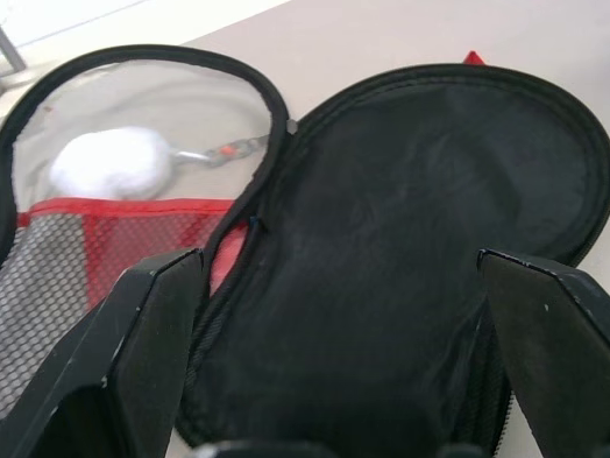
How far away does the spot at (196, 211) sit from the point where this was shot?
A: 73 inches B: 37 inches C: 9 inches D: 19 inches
C

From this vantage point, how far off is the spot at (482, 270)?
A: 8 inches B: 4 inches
B

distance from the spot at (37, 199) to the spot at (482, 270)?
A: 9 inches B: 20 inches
A

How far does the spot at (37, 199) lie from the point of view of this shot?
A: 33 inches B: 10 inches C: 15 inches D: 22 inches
B

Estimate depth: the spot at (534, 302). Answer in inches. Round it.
3 inches

